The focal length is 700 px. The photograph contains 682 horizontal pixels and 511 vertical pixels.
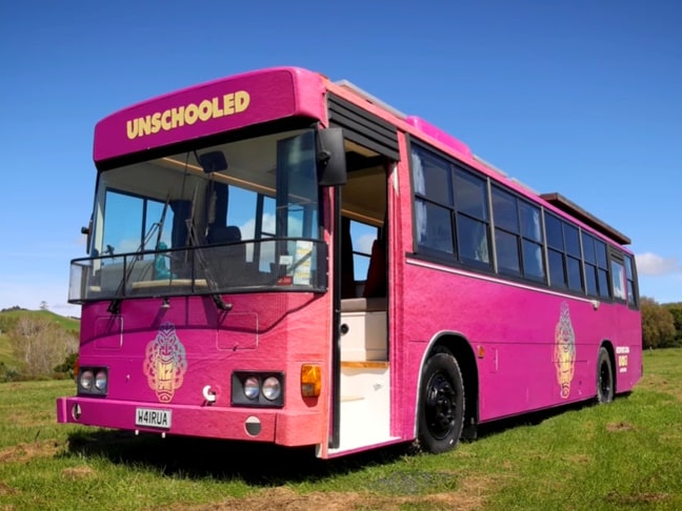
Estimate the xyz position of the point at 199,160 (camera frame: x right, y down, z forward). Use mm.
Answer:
(-1217, -819, 6019)

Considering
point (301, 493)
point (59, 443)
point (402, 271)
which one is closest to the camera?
point (301, 493)

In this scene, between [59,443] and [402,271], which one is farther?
[59,443]

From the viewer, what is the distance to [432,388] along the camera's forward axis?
6.93 meters

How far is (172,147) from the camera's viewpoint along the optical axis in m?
6.20

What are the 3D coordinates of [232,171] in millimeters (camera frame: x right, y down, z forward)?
(-917, -705, 5893)

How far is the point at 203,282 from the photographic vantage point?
220 inches

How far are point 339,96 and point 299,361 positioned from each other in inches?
88.3

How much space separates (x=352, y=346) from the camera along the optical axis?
7015 mm

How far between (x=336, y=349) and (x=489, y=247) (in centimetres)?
346

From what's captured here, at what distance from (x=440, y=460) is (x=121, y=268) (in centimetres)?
344

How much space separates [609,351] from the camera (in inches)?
535

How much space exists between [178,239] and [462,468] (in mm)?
3204

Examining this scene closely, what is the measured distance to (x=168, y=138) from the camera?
6180 mm

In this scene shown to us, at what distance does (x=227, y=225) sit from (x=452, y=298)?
8.48 ft

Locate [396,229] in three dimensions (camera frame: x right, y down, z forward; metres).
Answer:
(0.51, -0.24, 6.38)

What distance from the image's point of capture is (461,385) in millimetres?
7403

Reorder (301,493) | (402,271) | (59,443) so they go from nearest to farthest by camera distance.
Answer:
1. (301,493)
2. (402,271)
3. (59,443)

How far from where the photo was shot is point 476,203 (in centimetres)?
813

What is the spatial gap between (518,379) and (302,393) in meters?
4.50

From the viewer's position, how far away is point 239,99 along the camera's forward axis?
5763 millimetres

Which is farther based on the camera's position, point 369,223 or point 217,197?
point 369,223
